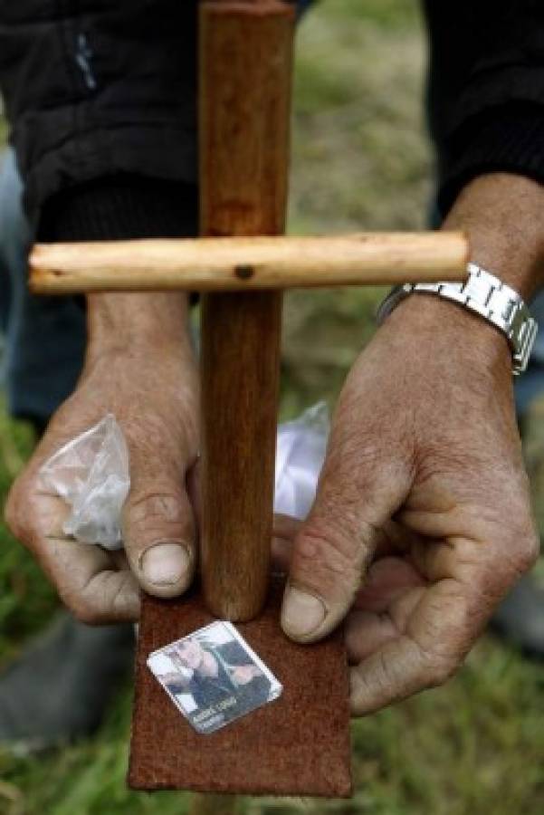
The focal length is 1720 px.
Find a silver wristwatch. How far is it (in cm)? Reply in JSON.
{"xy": [481, 303], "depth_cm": 81.7}
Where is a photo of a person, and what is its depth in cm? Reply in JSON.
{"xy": [213, 676], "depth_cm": 76.1}
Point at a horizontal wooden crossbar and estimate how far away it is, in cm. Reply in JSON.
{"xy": [247, 264], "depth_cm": 64.1}
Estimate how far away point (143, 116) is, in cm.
94.4
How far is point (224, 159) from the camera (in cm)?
64.7
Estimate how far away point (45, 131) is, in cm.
94.3
